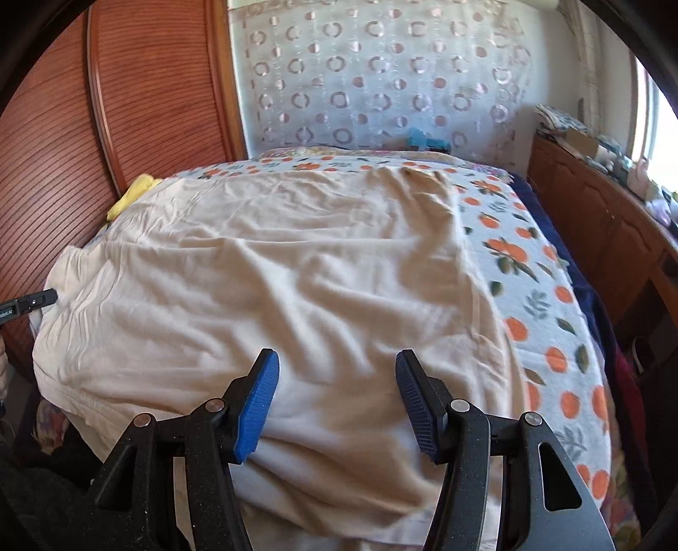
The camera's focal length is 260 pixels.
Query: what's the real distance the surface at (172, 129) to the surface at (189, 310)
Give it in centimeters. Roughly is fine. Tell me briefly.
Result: The distance from the surface at (172, 129) to the surface at (189, 310) is 110cm.
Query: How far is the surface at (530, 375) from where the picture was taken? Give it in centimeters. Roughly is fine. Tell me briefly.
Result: The camera sees the surface at (530, 375) at a depth of 12cm.
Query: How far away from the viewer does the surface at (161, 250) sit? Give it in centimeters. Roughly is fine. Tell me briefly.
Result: Along the camera's viewing axis, the surface at (161, 250) is 22cm out.
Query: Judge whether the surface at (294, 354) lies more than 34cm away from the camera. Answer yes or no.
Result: No
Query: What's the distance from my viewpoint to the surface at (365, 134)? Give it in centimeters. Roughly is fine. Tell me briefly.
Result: Along the camera's viewing axis, the surface at (365, 134) is 178cm out.
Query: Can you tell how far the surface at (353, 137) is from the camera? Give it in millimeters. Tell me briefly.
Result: The distance between the lens and the surface at (353, 137) is 1824mm.
